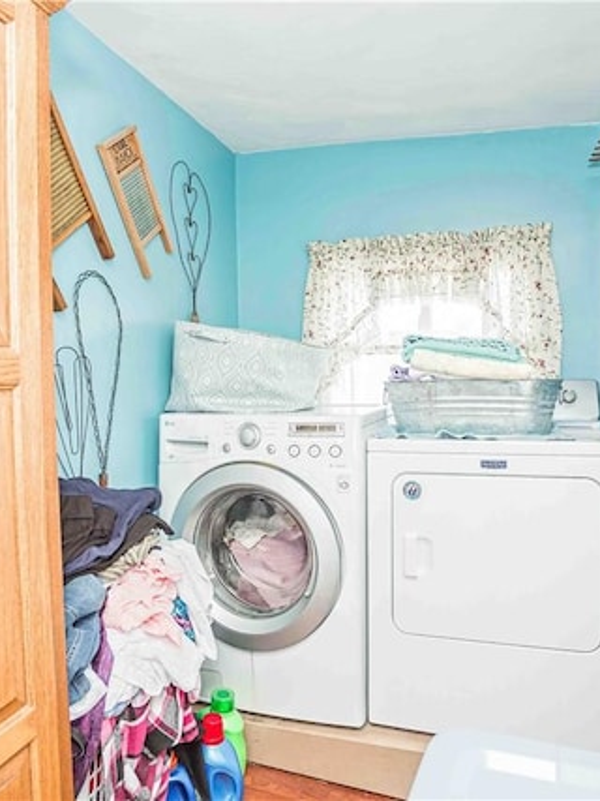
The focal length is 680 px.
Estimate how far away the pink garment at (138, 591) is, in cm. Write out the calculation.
Edges: (155, 550), (155, 637)
Actual size: about 20.6 cm
Size in the image = 637 - 550 = 87 px
Distance from the camera = focal length * actual size / size in the image = 680 * 20.6 / 87 = 161.0 cm
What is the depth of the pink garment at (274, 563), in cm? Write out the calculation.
Edges: (271, 531), (271, 611)
Actual size: about 28.2 cm
Size in the image = 611 - 531 = 80 px
Distance from the camera = focal length * actual size / size in the image = 680 * 28.2 / 80 = 239.7 cm
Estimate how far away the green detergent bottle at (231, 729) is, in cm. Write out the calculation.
Edges: (214, 689), (245, 774)
Actual size: about 28.8 cm
Size in the image = sqrt((245 - 214)^2 + (774 - 689)^2) = 90 px
Distance from the camera = focal length * actual size / size in the image = 680 * 28.8 / 90 = 217.6 cm
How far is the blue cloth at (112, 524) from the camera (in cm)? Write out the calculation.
Edges: (61, 523), (166, 524)
Actual size: about 27.7 cm
Size in the image = sqrt((166 - 61)^2 + (524 - 523)^2) = 105 px
Distance from the camera = focal length * actual size / size in the image = 680 * 27.7 / 105 = 179.4 cm
